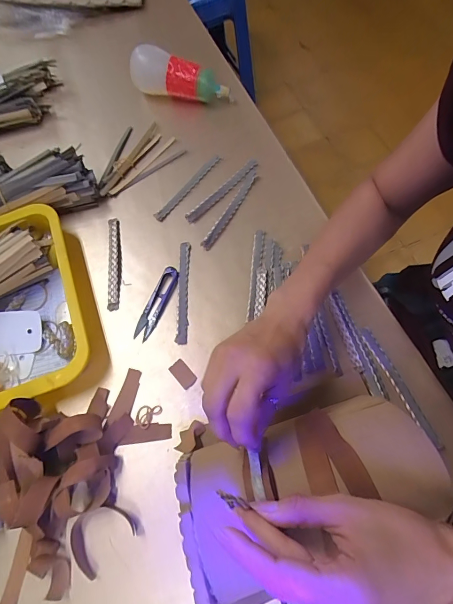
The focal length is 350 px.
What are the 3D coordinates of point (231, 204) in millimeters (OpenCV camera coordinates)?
(7, -136, 490)

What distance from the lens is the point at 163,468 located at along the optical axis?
37.4 cm

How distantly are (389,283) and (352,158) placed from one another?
1291mm

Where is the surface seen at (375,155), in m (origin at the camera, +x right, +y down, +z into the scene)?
(0.682, -0.673, 1.612)

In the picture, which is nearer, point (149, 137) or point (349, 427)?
point (349, 427)

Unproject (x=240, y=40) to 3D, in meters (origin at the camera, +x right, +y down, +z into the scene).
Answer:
(0.052, -0.955, 1.282)

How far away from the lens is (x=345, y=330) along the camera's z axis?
1.339 ft

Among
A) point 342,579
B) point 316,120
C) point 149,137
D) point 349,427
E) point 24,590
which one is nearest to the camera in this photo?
point 342,579

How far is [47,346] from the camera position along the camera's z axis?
0.428 meters

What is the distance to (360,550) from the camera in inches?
7.50

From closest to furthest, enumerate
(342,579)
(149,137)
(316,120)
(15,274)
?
(342,579) → (15,274) → (149,137) → (316,120)

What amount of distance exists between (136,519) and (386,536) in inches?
10.13

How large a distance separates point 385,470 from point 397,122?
1784 mm

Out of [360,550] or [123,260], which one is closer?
[360,550]

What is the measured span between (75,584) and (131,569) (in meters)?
0.055

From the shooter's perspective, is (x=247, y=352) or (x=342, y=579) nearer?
(x=342, y=579)

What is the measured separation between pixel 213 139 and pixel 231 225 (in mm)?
168

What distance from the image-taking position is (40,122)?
595 millimetres

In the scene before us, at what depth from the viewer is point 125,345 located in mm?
430

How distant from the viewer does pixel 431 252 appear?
771 mm

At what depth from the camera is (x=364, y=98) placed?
1.701 metres

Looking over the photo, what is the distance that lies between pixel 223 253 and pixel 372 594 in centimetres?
37.3

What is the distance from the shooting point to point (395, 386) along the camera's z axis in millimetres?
388
